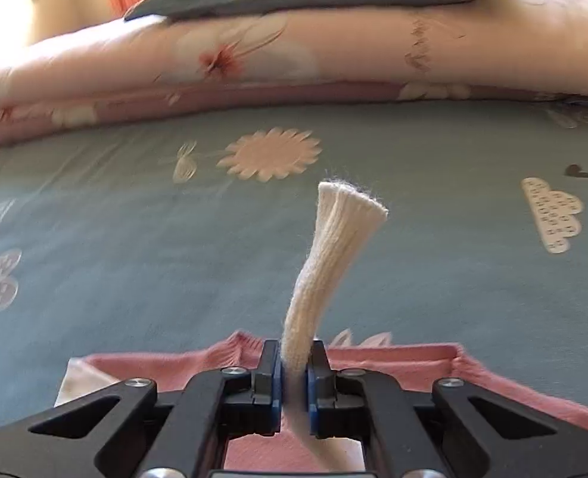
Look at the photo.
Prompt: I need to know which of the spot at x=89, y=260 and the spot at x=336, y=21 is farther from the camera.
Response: The spot at x=336, y=21

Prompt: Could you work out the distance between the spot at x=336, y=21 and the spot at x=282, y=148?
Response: 23.6cm

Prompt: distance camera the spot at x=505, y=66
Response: 60.5cm

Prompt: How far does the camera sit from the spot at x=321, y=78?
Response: 70.1cm

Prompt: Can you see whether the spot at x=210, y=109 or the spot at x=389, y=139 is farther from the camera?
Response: The spot at x=210, y=109

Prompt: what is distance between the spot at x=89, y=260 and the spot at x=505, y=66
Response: 66.4cm

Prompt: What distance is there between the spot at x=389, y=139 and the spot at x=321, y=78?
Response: 16.8cm

